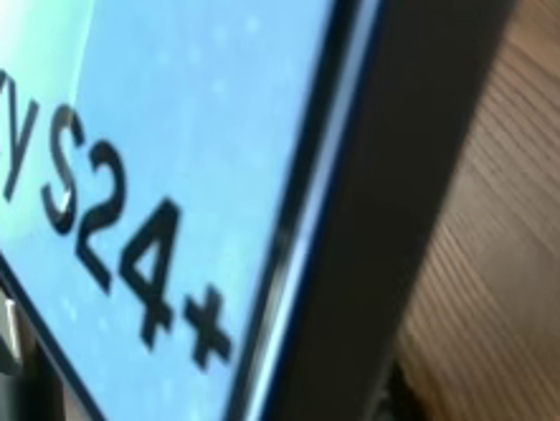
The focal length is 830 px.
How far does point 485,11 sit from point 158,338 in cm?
2.1

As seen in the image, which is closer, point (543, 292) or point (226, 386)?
point (226, 386)

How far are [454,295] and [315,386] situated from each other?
0.500 meters

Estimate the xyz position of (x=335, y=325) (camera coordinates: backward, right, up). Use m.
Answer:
(-0.038, 0.002, -0.005)

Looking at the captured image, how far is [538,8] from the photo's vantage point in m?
0.520

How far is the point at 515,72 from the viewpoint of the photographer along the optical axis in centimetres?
52.5

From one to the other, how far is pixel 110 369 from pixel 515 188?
47.8 cm

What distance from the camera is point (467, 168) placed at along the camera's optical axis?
21.36 inches

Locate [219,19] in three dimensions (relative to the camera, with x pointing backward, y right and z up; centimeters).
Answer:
(-4.0, -0.3, 0.9)

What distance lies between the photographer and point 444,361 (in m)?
0.521

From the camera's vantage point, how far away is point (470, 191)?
536mm

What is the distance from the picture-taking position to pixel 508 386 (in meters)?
0.477

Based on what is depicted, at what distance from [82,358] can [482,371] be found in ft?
1.535

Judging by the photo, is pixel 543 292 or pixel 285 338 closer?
pixel 285 338

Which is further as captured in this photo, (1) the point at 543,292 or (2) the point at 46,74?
(1) the point at 543,292

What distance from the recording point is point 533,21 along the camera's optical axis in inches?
20.44

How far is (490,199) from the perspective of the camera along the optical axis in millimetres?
521

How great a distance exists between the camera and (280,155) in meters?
0.036

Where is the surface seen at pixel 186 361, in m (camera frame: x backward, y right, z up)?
(-0.041, -0.005, -0.007)
